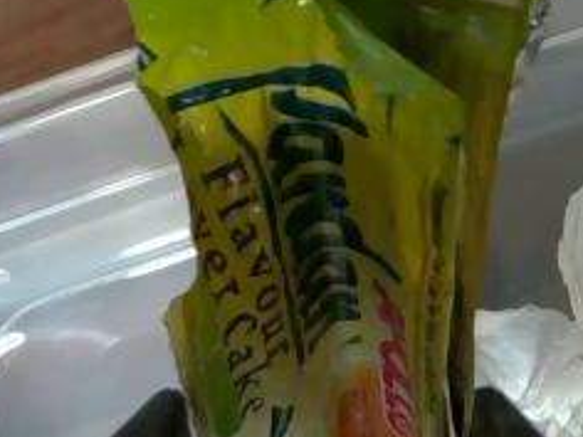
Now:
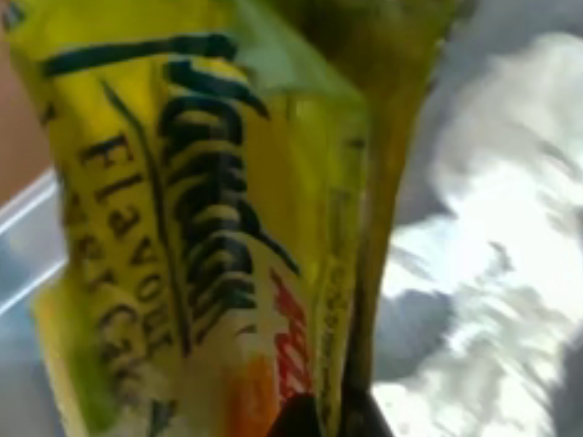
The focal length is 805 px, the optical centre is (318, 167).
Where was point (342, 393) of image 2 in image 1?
on the gripper
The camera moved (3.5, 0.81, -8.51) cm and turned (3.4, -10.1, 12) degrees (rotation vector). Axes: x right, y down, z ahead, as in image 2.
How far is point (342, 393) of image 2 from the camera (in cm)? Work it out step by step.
Match in image 1: it moves with the camera, so can't triangulate
Estimated depth ~ 8.6 cm
